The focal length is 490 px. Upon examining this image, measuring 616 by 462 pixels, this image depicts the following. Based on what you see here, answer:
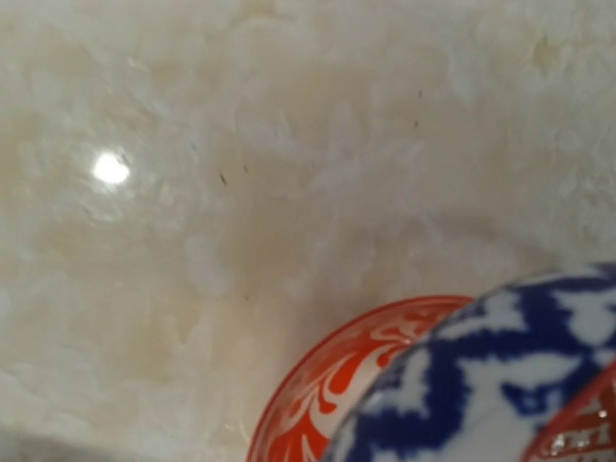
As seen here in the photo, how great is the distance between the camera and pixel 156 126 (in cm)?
18.5

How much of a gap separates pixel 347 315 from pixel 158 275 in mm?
76

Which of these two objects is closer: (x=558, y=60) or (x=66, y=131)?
(x=66, y=131)

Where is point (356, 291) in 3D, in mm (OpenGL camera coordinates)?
(21, -24, -196)

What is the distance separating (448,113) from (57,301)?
179mm

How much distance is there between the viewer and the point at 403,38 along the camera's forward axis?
206 mm

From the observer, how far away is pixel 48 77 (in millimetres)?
177

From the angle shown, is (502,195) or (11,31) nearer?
(11,31)

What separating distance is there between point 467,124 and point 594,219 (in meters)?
0.083

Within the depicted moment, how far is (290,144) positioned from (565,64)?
0.148 metres

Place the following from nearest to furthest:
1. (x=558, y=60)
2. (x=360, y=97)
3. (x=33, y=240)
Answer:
1. (x=33, y=240)
2. (x=360, y=97)
3. (x=558, y=60)

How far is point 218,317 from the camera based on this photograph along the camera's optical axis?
18.6 centimetres

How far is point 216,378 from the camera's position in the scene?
0.604 feet

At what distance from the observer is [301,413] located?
16.9 cm

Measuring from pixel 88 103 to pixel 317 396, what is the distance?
0.465ft

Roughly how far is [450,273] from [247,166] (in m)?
0.096

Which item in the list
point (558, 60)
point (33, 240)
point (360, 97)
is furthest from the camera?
point (558, 60)

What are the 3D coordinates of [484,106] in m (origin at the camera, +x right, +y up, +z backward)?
(0.082, 0.057, -0.212)

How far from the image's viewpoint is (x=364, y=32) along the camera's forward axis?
7.98 inches

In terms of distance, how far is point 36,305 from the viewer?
173mm

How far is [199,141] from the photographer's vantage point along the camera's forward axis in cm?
18.8

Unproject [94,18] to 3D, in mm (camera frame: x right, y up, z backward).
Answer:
(-85, 87, -182)

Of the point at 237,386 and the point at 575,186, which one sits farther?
the point at 575,186
